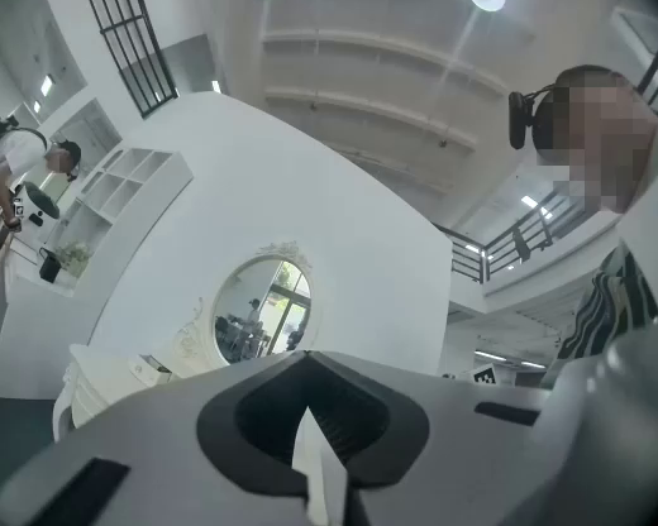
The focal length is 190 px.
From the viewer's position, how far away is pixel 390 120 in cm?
380.1

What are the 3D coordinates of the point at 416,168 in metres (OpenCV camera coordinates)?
(2.284, -2.386, 4.386)

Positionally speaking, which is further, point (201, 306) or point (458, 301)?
point (458, 301)

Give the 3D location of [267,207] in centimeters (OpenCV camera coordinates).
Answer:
(-36.0, -32.6, 106.0)

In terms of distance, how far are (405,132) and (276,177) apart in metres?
4.311

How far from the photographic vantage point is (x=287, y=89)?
3.634 meters

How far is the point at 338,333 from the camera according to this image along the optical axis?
32.17 inches

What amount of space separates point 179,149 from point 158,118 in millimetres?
1251

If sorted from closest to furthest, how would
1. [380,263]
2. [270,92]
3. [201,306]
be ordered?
[201,306], [380,263], [270,92]

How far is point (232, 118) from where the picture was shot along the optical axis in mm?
1541

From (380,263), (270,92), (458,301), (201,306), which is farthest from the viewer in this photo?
(270,92)

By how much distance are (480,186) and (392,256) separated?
4.488m

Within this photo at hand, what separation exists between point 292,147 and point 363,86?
380.5 centimetres

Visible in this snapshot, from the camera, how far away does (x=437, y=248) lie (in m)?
1.088

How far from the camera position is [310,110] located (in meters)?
3.958

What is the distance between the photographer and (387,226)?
43.08 inches

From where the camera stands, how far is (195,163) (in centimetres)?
121.1

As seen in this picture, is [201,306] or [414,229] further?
[414,229]

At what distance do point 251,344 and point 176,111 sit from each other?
9.754 feet

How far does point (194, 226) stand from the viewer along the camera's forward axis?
3.181ft

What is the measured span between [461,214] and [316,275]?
191.55 inches

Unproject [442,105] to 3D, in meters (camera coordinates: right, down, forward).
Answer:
(2.578, -3.428, 3.160)
